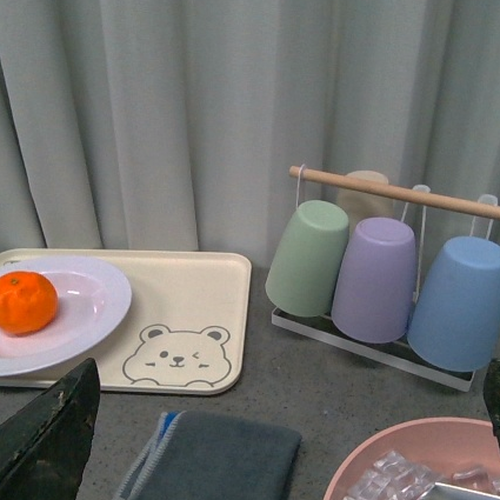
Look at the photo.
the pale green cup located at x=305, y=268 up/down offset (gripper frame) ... 0.169 m down
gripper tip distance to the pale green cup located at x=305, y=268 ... 0.376 m
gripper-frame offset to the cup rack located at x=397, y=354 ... 0.154 m to the right, 0.262 m down, 0.308 m forward
